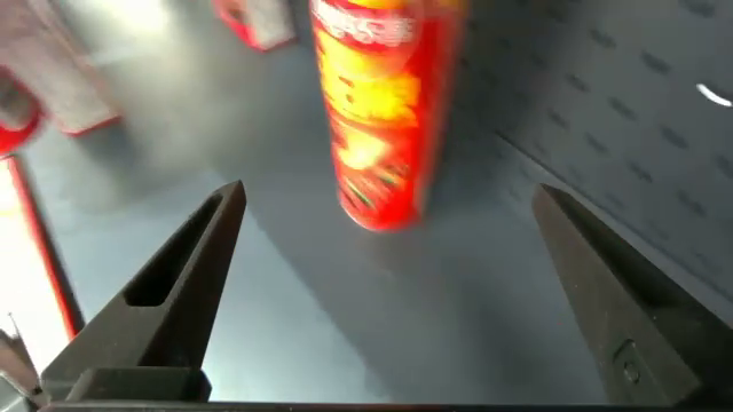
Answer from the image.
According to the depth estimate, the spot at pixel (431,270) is 0.277 m from the camera.
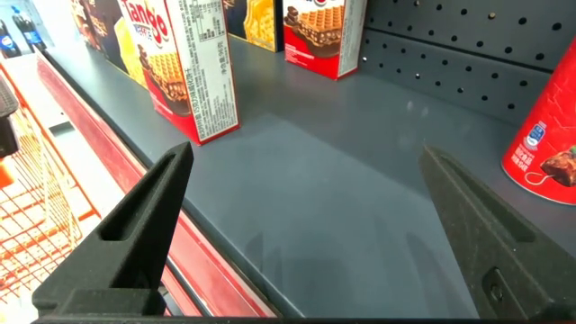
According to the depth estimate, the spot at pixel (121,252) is 0.072 m from the camera.
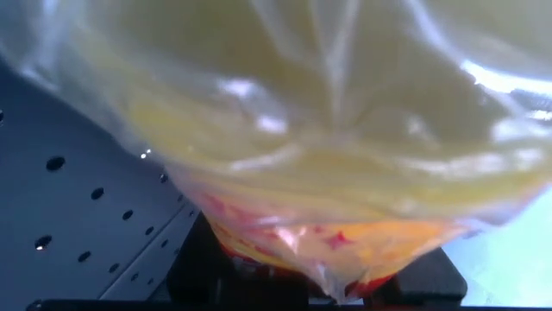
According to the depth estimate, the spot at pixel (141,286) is 0.179 m from the camera.
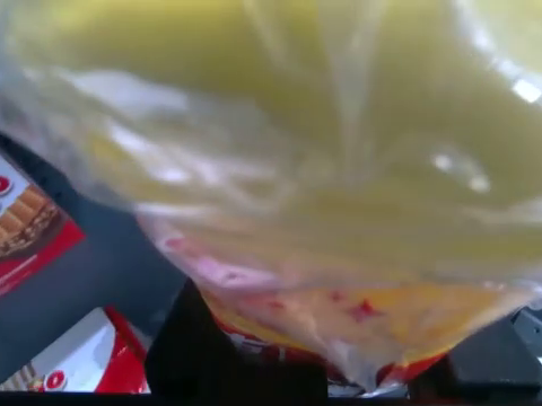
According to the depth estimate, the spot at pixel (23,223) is 0.303 m from the camera.
